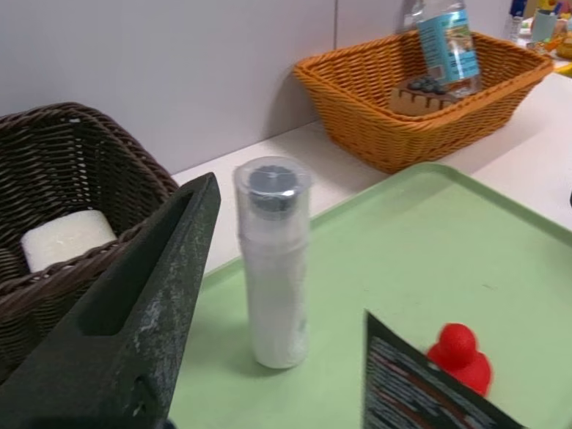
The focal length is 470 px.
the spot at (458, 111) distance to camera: 43.2 cm
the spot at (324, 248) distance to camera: 41.6 cm
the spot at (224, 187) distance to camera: 50.1 cm
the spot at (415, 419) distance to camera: 19.8 cm
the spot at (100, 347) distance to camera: 7.5 cm
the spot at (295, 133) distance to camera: 58.7 cm
